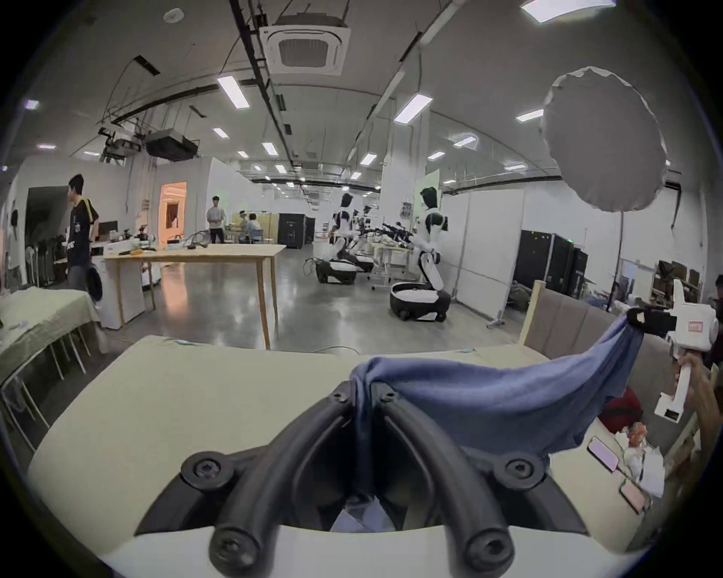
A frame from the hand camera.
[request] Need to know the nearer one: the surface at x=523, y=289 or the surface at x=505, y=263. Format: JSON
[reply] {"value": "surface at x=505, y=263"}
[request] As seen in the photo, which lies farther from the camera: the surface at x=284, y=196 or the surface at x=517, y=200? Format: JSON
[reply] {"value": "surface at x=284, y=196"}
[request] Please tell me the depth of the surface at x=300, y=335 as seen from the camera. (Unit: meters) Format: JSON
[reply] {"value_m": 1.89}
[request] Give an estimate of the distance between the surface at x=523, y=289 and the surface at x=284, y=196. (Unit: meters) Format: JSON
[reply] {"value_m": 7.90}
